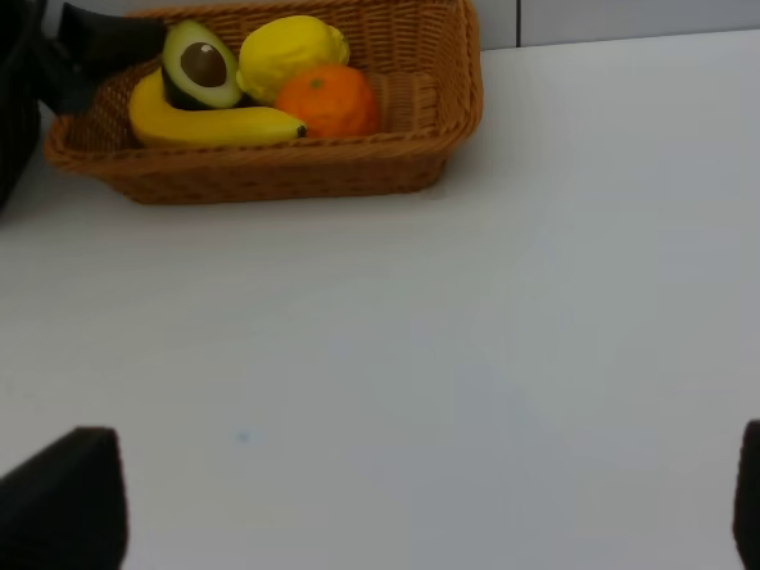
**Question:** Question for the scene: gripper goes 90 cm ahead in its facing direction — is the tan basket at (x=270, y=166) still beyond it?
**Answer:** nope

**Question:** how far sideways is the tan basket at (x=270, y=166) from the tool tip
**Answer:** Looks like 9.4 cm to the left.

